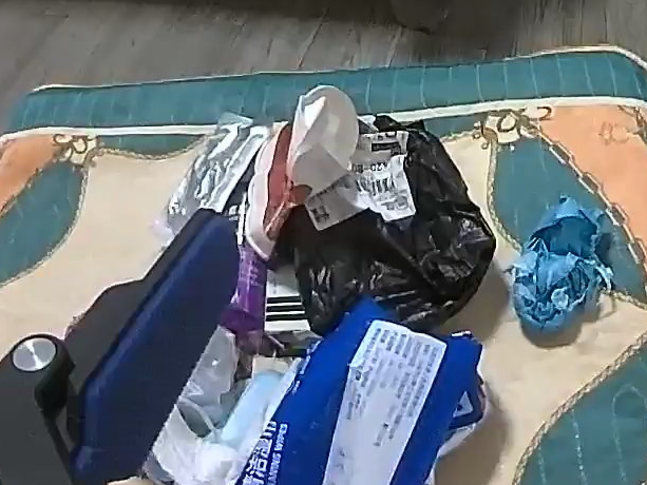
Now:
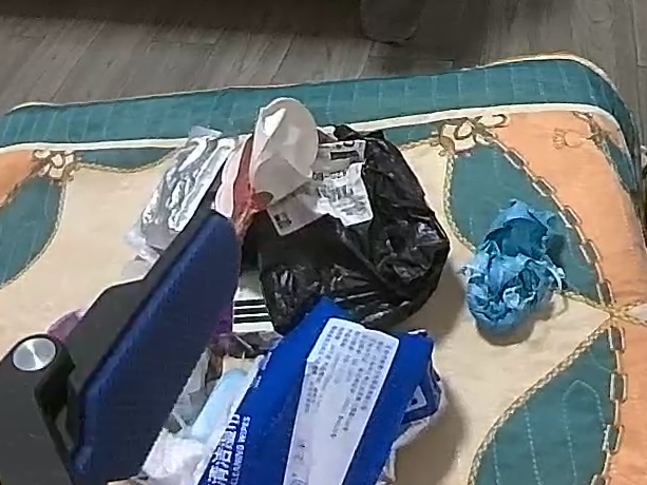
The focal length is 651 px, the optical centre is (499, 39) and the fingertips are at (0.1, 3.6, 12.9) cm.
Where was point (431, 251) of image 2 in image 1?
[477, 249]
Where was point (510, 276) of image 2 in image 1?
[559, 276]
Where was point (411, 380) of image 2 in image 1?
[457, 385]
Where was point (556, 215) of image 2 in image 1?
[604, 213]
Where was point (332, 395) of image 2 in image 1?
[377, 401]
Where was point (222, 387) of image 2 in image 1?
[253, 389]
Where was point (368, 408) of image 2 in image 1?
[414, 415]
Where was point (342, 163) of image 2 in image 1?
[383, 155]
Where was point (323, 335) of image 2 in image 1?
[367, 338]
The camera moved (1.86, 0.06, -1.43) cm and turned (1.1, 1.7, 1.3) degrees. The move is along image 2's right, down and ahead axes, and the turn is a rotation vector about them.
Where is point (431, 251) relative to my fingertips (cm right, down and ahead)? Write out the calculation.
In image 1: (477, 249)
Lens distortion: too large to triangulate
Estimated depth ≈ 33.5 cm
Right of the camera ≈ -3.7 cm
Down from the camera ≈ 11.4 cm
From the fingertips = (right, down, depth) − fingertips = (-3.7, 11.4, 33.5) − (0.1, 3.6, 12.9) = (-3.8, 7.8, 20.6) cm
Would closing now pinch that exact spot? no
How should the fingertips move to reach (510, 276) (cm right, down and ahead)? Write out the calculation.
In image 1: (559, 276)
Lens distortion: too large to triangulate
Estimated depth ≈ 32.3 cm
Right of the camera ≈ 0.6 cm
Down from the camera ≈ 12.4 cm
From the fingertips = (right, down, depth) − fingertips = (0.6, 12.4, 32.3) − (0.1, 3.6, 12.9) = (0.5, 8.8, 19.4) cm
Would closing now pinch that exact spot? no
